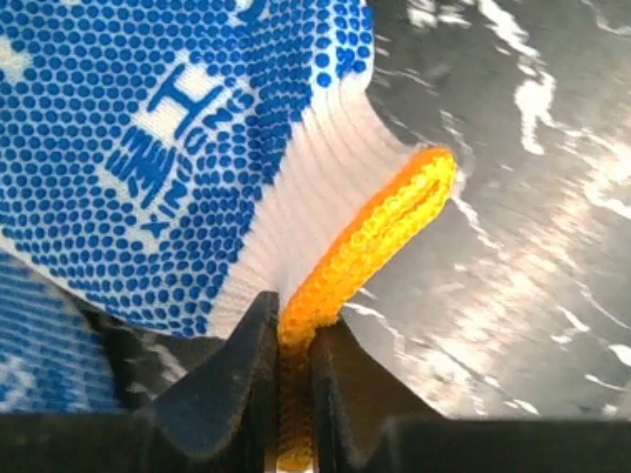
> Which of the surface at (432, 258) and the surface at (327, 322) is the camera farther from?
The surface at (432, 258).
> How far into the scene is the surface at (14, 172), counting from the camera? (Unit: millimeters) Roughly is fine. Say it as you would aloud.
One hundred eighty-four millimetres.
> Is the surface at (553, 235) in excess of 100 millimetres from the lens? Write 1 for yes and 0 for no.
1
